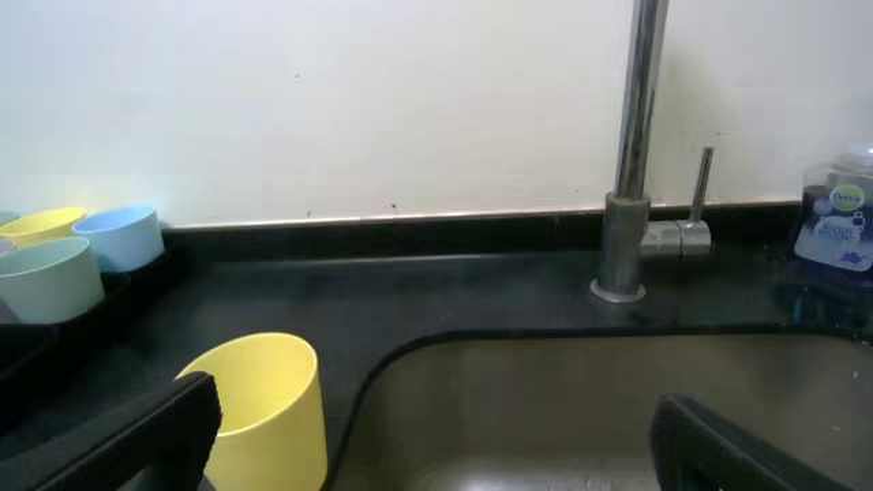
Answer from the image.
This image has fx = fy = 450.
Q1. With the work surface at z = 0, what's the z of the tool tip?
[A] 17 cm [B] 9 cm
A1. A

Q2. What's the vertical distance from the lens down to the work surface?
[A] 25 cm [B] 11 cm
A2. A

